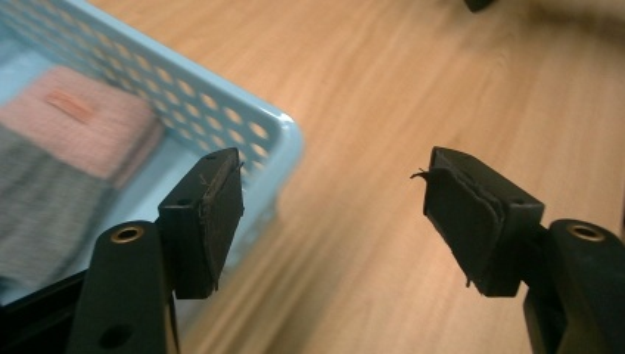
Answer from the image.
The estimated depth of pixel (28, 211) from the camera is 19 cm.
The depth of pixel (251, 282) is 18 cm.
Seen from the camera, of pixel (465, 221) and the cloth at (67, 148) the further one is the cloth at (67, 148).
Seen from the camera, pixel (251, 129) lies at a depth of 15 cm.
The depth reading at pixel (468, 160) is 9 cm.
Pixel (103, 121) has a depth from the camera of 21 cm.
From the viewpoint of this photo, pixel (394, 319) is 18 cm away.
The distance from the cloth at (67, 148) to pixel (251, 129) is 14 cm.
